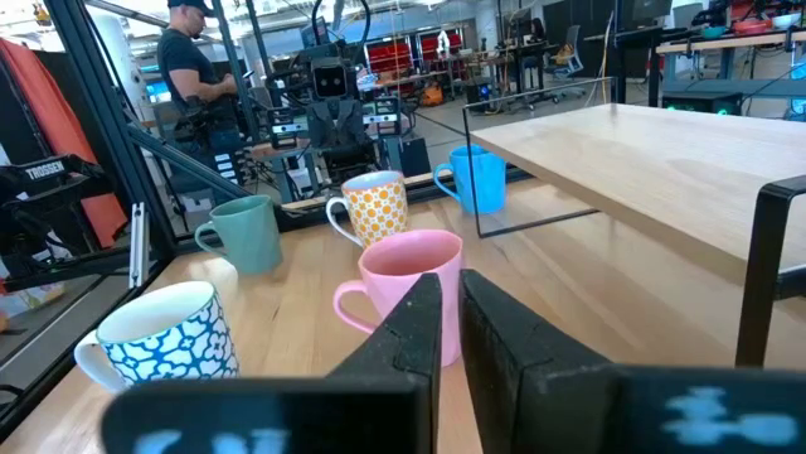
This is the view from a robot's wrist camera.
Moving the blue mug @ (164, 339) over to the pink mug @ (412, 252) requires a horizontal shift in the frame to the right.
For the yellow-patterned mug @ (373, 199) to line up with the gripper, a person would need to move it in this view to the right.
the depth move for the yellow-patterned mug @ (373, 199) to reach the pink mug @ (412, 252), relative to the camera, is closer
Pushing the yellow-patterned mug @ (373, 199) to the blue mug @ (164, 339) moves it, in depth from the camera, closer
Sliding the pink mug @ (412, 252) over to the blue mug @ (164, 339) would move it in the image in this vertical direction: down.
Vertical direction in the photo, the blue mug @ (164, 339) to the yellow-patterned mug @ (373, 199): up.
